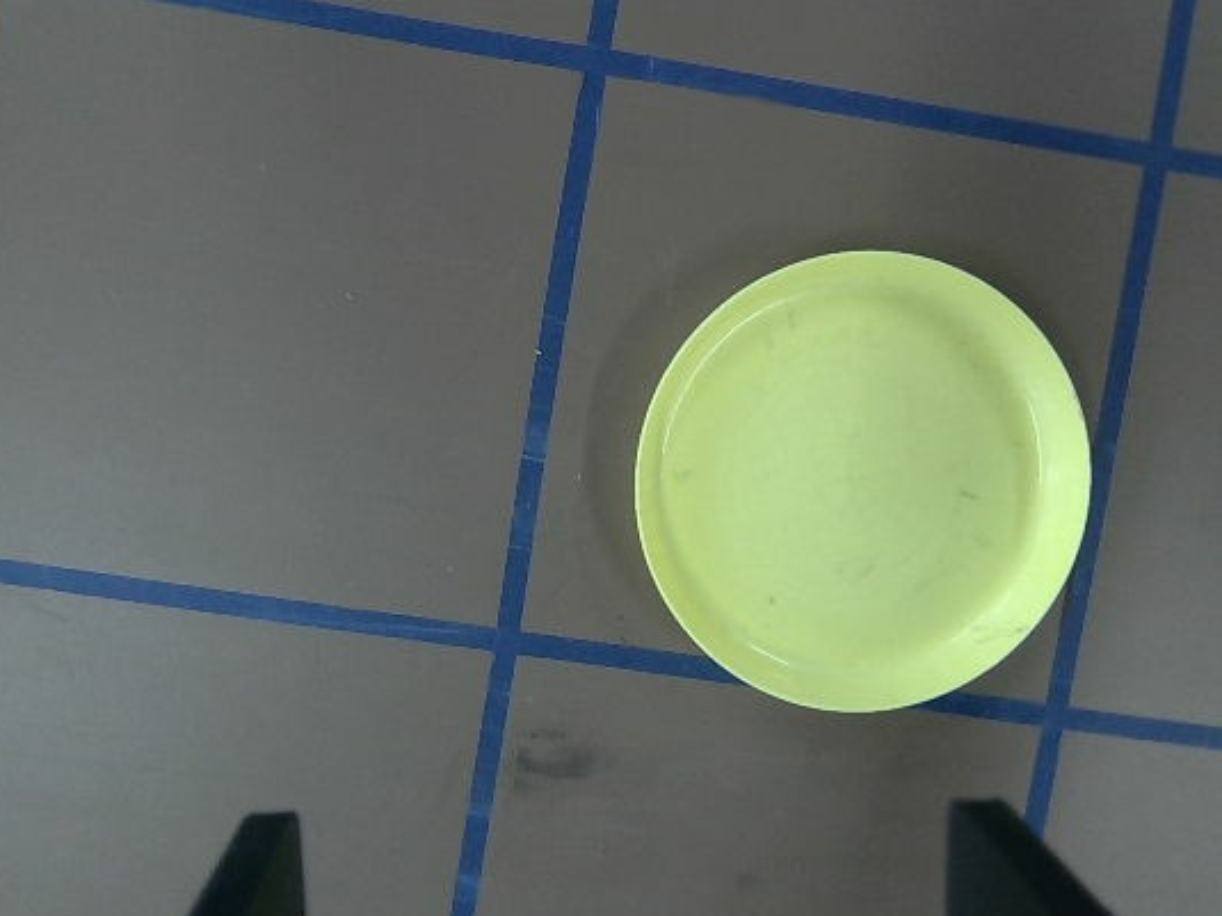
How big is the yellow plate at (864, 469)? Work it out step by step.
Actual size ≈ 18.5 cm
Edge pixels: (862, 252), (862, 709)
Apparent size = 709 − 252 = 457 px
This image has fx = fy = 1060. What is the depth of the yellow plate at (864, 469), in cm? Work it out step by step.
Depth = focal length × actual size / apparent size = 1060 × 18.5 / 457 = 42.9 cm
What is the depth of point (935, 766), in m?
0.449
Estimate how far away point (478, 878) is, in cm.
44.4
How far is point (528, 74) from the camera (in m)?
0.418
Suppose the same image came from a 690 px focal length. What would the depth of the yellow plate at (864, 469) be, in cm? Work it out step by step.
Depth = focal length × actual size / apparent size = 690 × 18.5 / 457 = 27.9 cm
